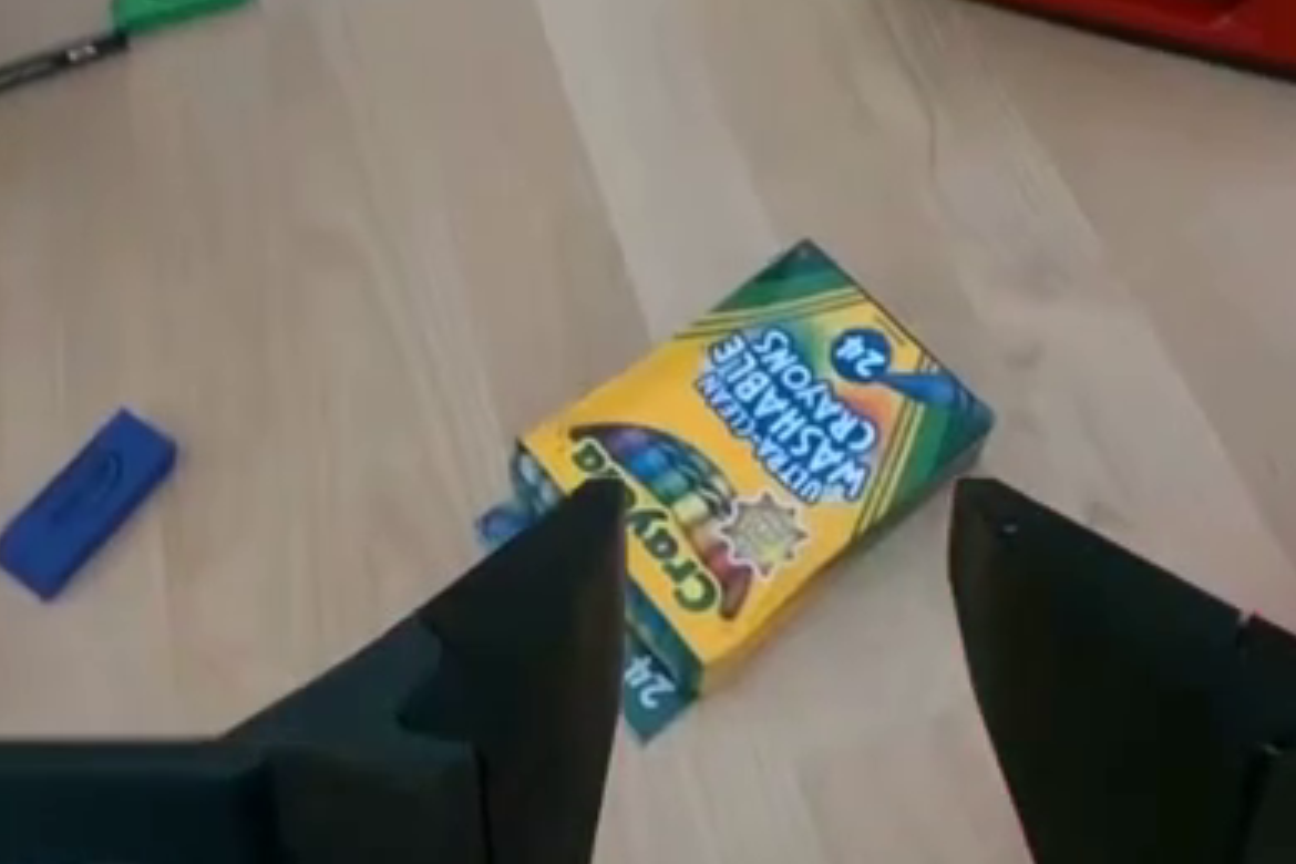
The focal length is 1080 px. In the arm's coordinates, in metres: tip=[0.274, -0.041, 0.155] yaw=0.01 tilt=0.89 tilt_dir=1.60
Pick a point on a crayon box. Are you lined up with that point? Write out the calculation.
Crayon box: pixel (746, 470)
Where the gripper would land, going straight down: (752, 773)
Gap right in the image ~ 0.000 m
Gap up in the image ~ 0.067 m
Image right, in the arm's axes = (cos(yaw), sin(yaw)) = (cos(0.01), sin(0.01)) = (1.000, 0.010)
Image up, in the arm's axes = (-sin(yaw), cos(yaw)) = (-0.010, 1.000)
Move = gap right * image right + gap up * image up = 0.000 * (1.000, 0.010) + 0.067 * (-0.010, 1.000) = (-0.001, 0.067) m
Goal = tip + move = (0.274, -0.041) + (-0.001, 0.067) = (0.273, 0.026) m
Length of the move = sqrt((-0.001)**2 + 0.067**2) = 0.067 m
Lined up (within 0.02 m)? 0.067 >= 0.02, so no
